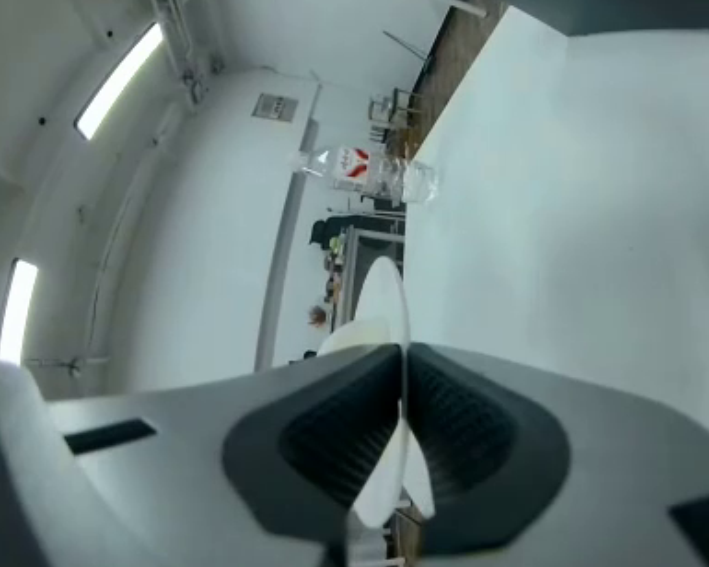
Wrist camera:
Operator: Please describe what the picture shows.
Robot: The picture shows a sideways view from a gripper holding a thin white object near a white surface, with a clear plastic bottle bearing a red and white label and a room with lit ceiling lights beyond.
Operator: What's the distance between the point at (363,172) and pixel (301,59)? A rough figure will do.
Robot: Around 12 feet
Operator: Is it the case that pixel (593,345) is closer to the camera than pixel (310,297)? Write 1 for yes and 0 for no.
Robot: 1
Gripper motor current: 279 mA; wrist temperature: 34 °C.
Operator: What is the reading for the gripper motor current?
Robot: 279 mA.
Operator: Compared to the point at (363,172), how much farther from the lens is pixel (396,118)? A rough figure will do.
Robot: Around 9 feet
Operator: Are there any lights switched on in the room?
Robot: Yes, there are lights switched on on the ceiling.
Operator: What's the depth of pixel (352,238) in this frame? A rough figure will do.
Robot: Around 7 feet
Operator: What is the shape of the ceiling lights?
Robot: Long and rectangular.
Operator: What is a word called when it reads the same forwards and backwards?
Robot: Such a word is called a palindrome.
